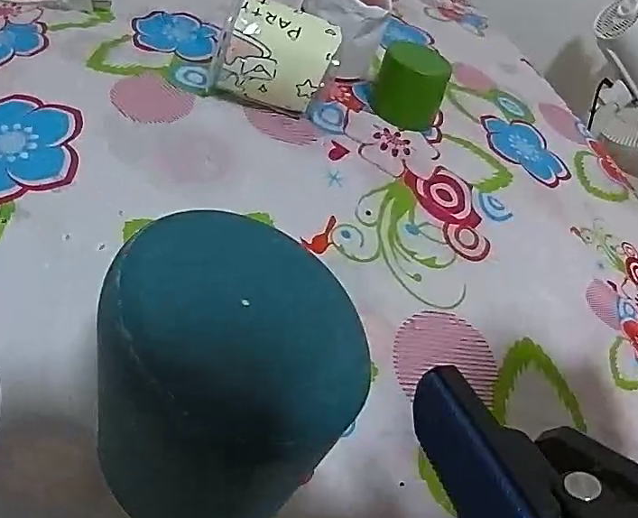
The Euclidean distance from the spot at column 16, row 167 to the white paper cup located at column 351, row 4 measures 246mm.
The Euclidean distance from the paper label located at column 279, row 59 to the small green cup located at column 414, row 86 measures 103mm.
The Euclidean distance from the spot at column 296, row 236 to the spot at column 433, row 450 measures 181mm.
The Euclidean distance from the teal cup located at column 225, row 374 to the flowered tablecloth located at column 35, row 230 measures 180mm.
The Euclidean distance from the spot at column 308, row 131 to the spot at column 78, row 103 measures 145mm.
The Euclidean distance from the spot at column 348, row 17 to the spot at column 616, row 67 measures 596mm.
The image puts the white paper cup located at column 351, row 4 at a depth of 357mm.
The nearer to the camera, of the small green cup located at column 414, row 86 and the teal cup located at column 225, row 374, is the teal cup.
